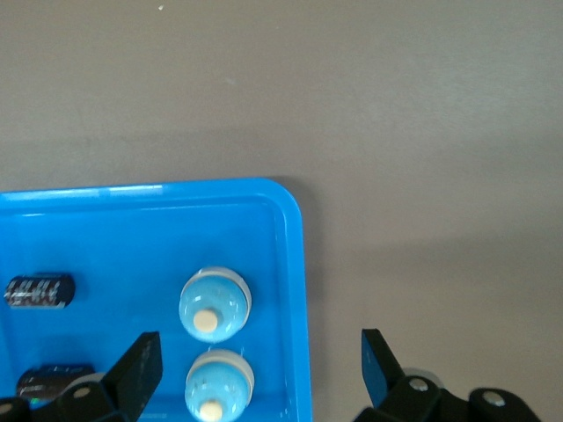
- Suppose the capacitor is dragged straight away from the bells. Which way does it move in the camera's view, right or left?
- left
- If the camera were centred on the capacitor and should pan to centre the bells, which pan direction would be an error, left or right?
- left
